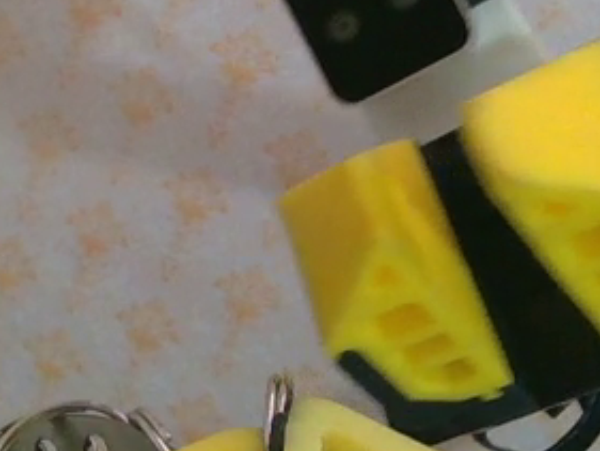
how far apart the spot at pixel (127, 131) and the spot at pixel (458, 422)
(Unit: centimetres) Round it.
57
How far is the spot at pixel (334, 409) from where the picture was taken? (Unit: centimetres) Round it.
9
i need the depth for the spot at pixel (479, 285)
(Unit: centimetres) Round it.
19
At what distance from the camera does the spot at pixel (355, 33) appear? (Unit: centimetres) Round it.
22
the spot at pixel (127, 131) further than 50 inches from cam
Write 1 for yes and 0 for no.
0
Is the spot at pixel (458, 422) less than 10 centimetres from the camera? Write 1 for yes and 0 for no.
0
